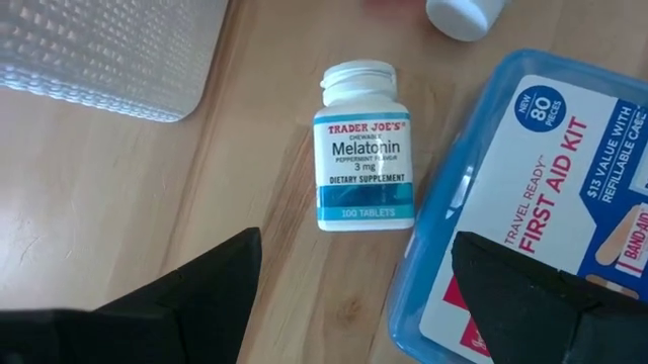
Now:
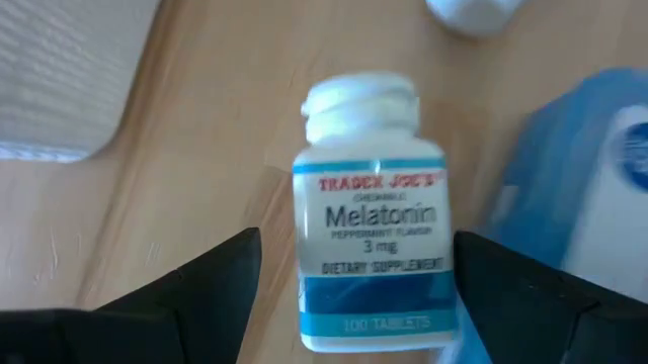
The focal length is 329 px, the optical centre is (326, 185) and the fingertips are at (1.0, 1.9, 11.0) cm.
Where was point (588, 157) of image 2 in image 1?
[499, 108]
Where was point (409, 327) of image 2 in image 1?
[382, 215]
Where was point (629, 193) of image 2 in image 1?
[522, 131]
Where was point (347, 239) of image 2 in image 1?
[345, 162]
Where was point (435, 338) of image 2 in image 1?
[398, 222]
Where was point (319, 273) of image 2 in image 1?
[328, 183]
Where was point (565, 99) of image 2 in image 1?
[492, 71]
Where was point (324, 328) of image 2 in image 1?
[330, 215]
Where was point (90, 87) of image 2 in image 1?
[188, 72]
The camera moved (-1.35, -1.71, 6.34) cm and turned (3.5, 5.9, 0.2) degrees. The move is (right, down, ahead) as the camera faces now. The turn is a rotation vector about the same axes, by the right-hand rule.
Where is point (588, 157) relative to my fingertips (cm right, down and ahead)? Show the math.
Match in image 1: (499, 108)
Lens distortion: small
With the camera's turn undone = (499, 108) rotated by (-3.5, -5.9, -0.2) degrees = (456, 131)
Shift in x = 456 − 588 = -132 px
Pixels from centre = 456 − 326 = 130 px
Depth = (focal length × move right − pixels from centre × move ahead) / shift = (329 × (-1.35) − 130 × 6.34) / (-132) = (-444.15 − 824.2) / (-132) = -1268.35 / (-132) = 9.6 cm
Right of the camera = (x − centre x) × depth / focal length = (588 − 326) × 9.6 / 329 = 7.6 cm
Down from the camera = (y − centre y) × depth / focal length = (157 − 185) × 9.6 / 329 = -0.8 cm
Offset = (right, down, depth) − fingertips = (7.6, -0.8, 9.6) − (1.0, 1.9, 11.0) = (6.6, -2.7, -1.4) cm
Between the fingers? no
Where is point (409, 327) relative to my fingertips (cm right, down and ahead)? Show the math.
Match in image 1: (382, 215)
Lens distortion: small
With the camera's turn undone = (382, 215) rotated by (-3.5, -5.9, -0.2) degrees = (348, 235)
Shift in y = 235 − 327 = -92 px
Pixels from centre = 235 − 185 = 50 px
Depth = (focal length × move down − pixels from centre × move ahead) / shift = (329 × (-1.71) − 50 × 6.34) / (-92) = (-562.59 − 317) / (-92) = -879.59 / (-92) = 9.6 cm
Right of the camera = (x − centre x) × depth / focal length = (409 − 326) × 9.6 / 329 = 2.4 cm
Down from the camera = (y − centre y) × depth / focal length = (327 − 185) × 9.6 / 329 = 4.1 cm
Offset = (right, down, depth) − fingertips = (2.4, 4.1, 9.6) − (1.0, 1.9, 11.0) = (1.4, 2.2, -1.4) cm
Between the fingers? maybe
